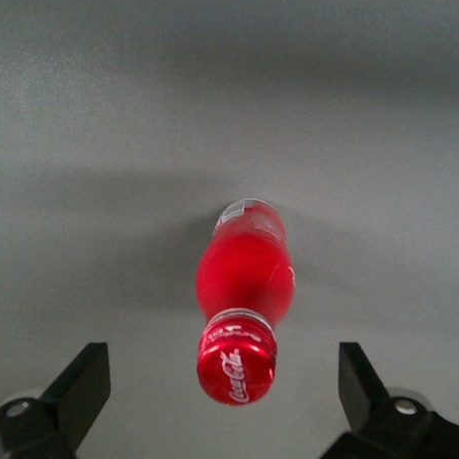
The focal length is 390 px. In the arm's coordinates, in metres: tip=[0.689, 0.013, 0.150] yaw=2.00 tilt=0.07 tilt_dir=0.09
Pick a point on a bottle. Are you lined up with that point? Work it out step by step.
Bottle: at (244, 276)
Going straight down, the gripper lands at: (219, 350)
Gap right in the picture ≈ 0.010 m
Gap up in the picture ≈ 0.026 m
Picture right, in the arm's axes = (cos(yaw), sin(yaw)) = (cos(2.00), sin(2.00)) = (-0.416, 0.909)
Picture up, in the arm's axes = (-sin(yaw), cos(yaw)) = (-0.909, -0.416)
Move = gap right × picture right + gap up × picture up = 0.010 × (-0.416, 0.909) + 0.026 × (-0.909, -0.416) = (-0.028, -0.002) m
New position = tip + move = (0.689, 0.013) + (-0.028, -0.002) = (0.661, 0.011) m
Length of the move = √((-0.028)² + (-0.002)²) = 0.028 m
Lined up (within 0.02 m)? 0.028 ≥ 0.02, so no
